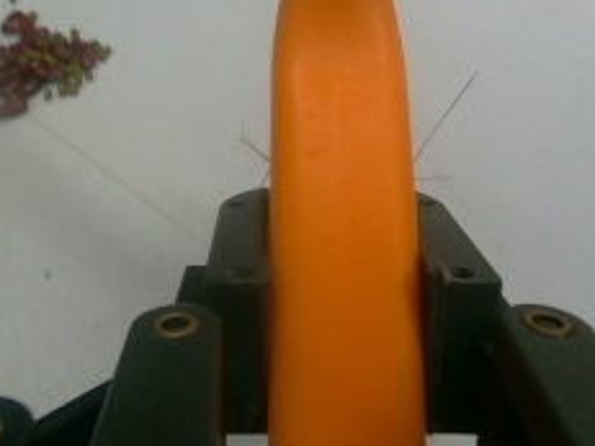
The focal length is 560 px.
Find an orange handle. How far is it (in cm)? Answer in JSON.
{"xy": [349, 413], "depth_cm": 7.7}
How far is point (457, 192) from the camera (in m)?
0.236
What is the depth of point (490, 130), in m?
0.252
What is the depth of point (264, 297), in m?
0.078
